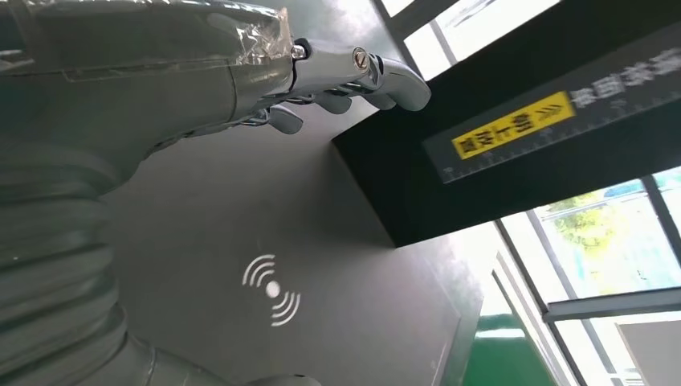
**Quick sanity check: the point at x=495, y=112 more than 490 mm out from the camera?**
no

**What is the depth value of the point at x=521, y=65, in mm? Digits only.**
259

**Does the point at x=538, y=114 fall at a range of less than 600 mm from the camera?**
yes

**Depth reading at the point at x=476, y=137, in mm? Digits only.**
301

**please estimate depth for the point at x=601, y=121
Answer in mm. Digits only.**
248

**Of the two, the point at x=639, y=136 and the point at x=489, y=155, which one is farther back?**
point at x=489, y=155

